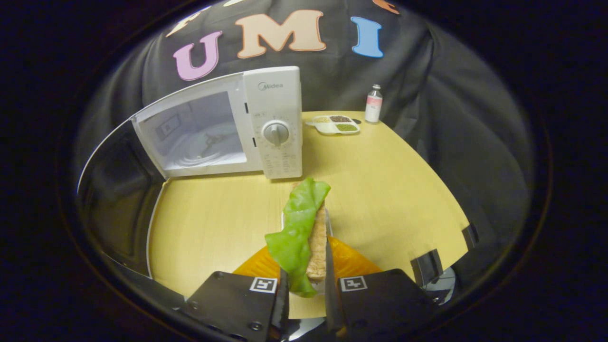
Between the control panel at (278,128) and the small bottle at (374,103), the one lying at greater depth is the small bottle.
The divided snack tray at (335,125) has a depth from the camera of 0.53 m.
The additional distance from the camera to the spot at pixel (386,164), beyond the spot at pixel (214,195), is 0.07 m.
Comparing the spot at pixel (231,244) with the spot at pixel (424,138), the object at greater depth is the spot at pixel (424,138).
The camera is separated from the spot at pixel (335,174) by 0.36 m.
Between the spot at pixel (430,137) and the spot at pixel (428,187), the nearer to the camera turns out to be the spot at pixel (428,187).
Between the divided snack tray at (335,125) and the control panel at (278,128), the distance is 0.35 m.
